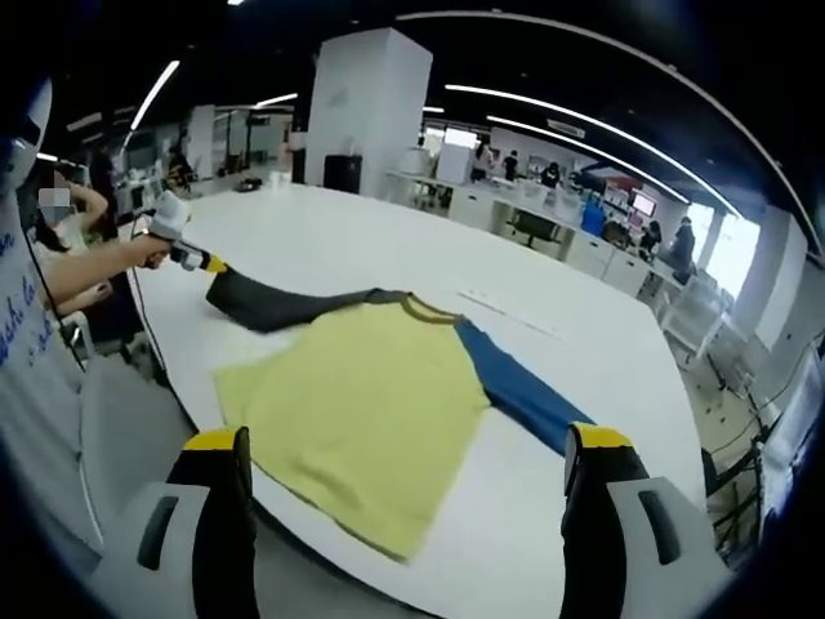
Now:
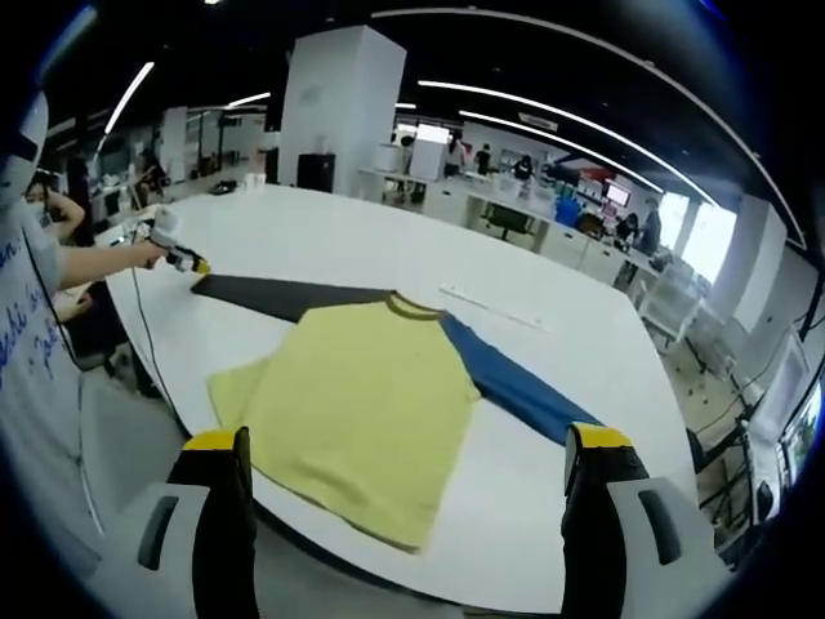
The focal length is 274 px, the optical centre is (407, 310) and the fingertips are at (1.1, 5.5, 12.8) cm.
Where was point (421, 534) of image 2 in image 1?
[412, 543]
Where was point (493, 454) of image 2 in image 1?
[496, 465]
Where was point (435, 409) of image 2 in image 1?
[441, 415]
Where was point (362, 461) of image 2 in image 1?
[362, 464]
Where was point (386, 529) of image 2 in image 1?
[377, 535]
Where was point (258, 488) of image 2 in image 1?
[257, 486]
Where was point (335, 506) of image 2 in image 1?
[330, 508]
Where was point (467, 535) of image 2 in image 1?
[460, 548]
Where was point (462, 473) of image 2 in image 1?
[462, 483]
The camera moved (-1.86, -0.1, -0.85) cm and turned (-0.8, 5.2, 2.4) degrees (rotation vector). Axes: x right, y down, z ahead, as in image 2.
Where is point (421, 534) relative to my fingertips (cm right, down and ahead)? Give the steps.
Match in image 1: (412, 543)
Lens distortion: large, but it mostly cancels out here
With the camera's turn undone = (412, 543) rotated by (0.8, -5.2, -2.4) degrees = (397, 537)
Parallax in x = 397 - 421 = -24 px
Pixels from centre = 397 - 407 = -10 px
Depth = (focal length * move right - pixels from centre * move ahead) / parallax = (274 * (-1.86) - (-10) * (-0.85)) / (-24) = (-509.64 - 8.5) / (-24) = -518.14 / (-24) = 21.6 cm
Right of the camera: about 1.5 cm
Down from the camera: about 23.6 cm
From the fingertips = (right, down, depth) - fingertips = (1.5, 23.6, 21.6) - (1.1, 5.5, 12.8) = (0.4, 18.1, 8.8) cm
Between the fingers? no
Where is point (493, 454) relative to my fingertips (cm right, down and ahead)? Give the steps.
Match in image 1: (496, 465)
Lens distortion: too large to triangulate
Depth by eye: about 31.5 cm
Right of the camera: about 11.4 cm
Down from the camera: about 19.2 cm
From the fingertips = (right, down, depth) - fingertips = (11.4, 19.2, 31.5) - (1.1, 5.5, 12.8) = (10.3, 13.7, 18.7) cm
Between the fingers? no
